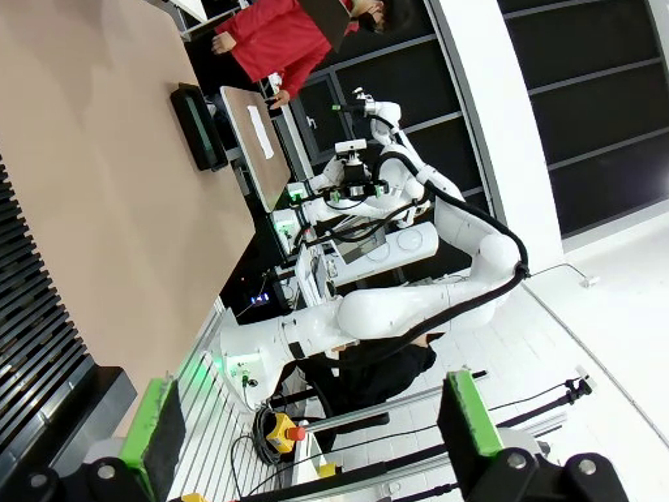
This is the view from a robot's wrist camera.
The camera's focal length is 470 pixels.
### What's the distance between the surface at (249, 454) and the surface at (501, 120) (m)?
roughly 4.339 metres

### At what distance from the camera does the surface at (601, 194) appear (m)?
It's roughly 4.965 metres from the lens.

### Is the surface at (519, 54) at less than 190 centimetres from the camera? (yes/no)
No.

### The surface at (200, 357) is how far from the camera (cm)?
94.8 centimetres from the camera.

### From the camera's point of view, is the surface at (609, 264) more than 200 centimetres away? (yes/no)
Yes.

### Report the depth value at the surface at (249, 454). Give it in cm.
It's about 100.9 centimetres away.

